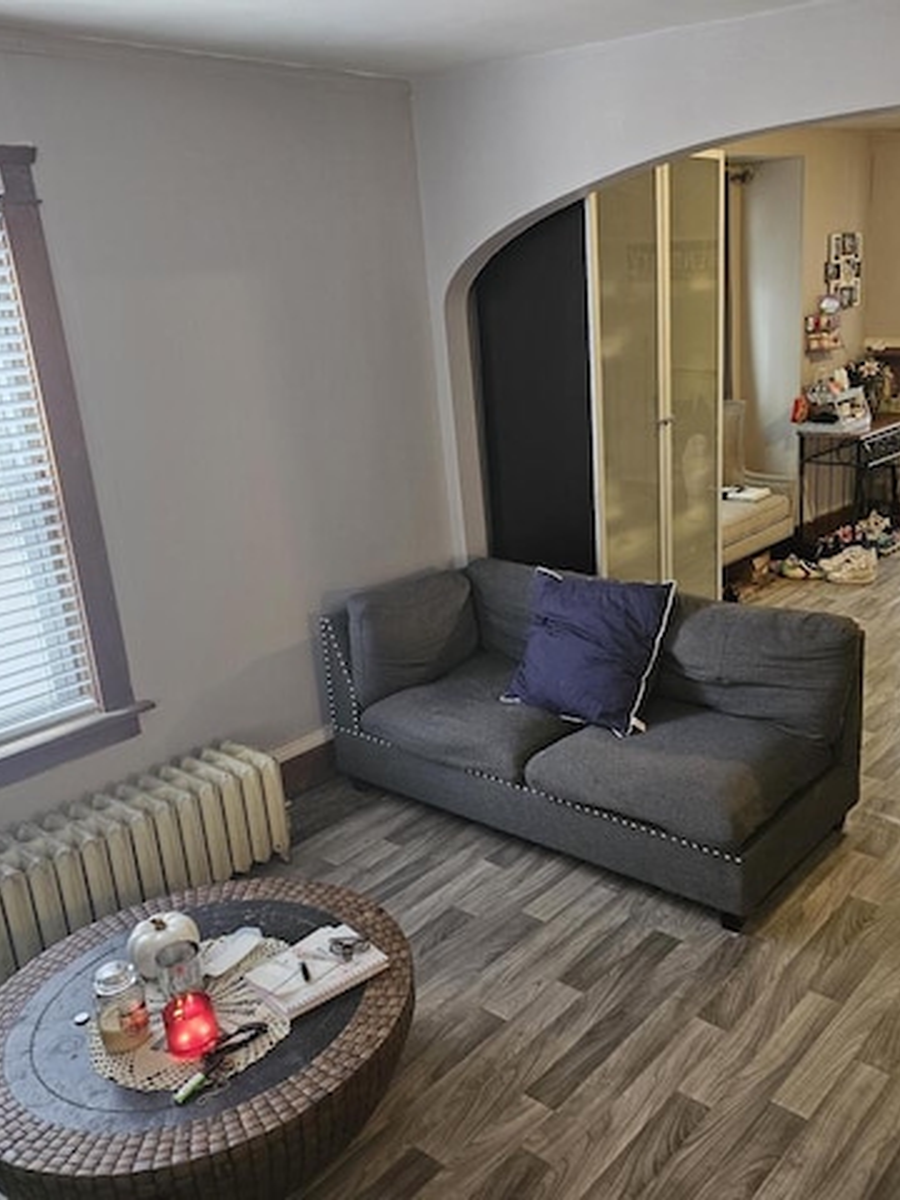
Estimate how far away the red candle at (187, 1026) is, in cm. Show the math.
Endpoints: (191, 991), (191, 1060)
Real size ≈ 13.4 cm
Size in the image = 1060 - 991 = 69 px
Focal length ≈ 1050 px
Depth = focal length · real size / size in the image = 1050 · 13.4 / 69 = 203.9 cm
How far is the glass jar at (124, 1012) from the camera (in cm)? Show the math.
Endpoints: (112, 960), (127, 1052)
Real size ≈ 18.4 cm
Size in the image = √((127 - 112)² + (1052 - 960)²) = 93 px
Depth = focal length · real size / size in the image = 1050 · 18.4 / 93 = 207.7 cm
